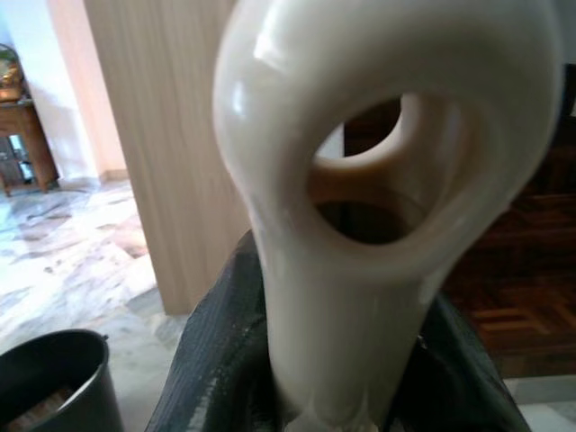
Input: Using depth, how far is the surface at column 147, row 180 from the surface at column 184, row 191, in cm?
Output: About 10.9 centimetres.
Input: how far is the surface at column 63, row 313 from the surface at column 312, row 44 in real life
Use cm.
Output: That's roughly 152.7 centimetres.
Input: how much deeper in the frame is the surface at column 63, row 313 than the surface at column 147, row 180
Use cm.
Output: That's about 25.1 centimetres.
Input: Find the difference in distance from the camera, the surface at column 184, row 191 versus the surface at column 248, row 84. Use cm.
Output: 99.4 centimetres behind.
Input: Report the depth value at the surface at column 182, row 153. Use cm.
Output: Its depth is about 100.9 centimetres.
